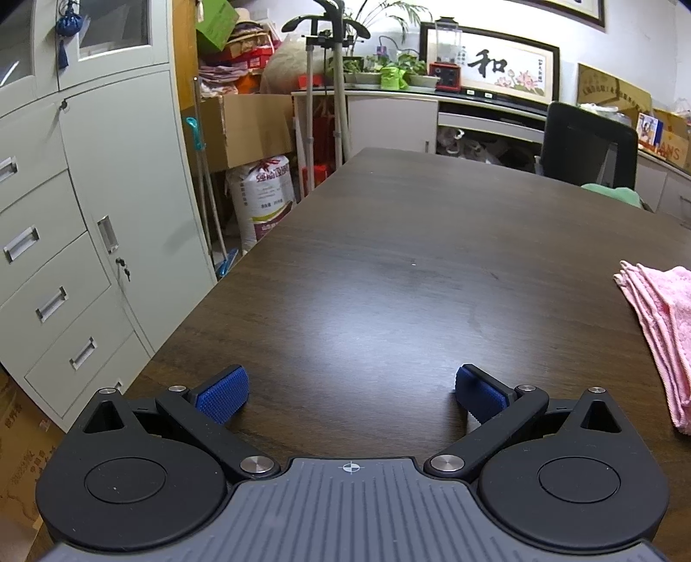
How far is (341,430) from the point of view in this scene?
0.14 meters

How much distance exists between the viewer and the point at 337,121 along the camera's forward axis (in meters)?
1.28

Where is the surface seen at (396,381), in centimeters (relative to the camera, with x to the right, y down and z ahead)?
(2.2, 4.6, 16.3)

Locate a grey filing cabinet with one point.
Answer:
[65, 216]

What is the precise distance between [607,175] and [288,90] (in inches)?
65.48

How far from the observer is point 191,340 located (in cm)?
18.5

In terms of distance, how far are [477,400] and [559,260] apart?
0.687 feet

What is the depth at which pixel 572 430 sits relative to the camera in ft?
0.21

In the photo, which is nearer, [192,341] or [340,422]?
[340,422]

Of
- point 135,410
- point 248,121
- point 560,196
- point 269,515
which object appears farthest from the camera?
point 248,121

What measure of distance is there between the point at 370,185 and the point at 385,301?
0.723ft

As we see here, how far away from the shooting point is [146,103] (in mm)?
687

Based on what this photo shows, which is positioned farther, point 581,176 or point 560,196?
point 581,176

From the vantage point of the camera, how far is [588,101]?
134.8 cm

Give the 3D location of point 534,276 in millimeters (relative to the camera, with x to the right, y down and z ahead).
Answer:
(147, -13, 235)

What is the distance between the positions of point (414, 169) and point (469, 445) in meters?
0.44

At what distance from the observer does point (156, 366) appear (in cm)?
16.6

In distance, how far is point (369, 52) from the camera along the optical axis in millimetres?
1518

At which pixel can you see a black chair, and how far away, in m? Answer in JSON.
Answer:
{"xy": [587, 143], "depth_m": 0.967}
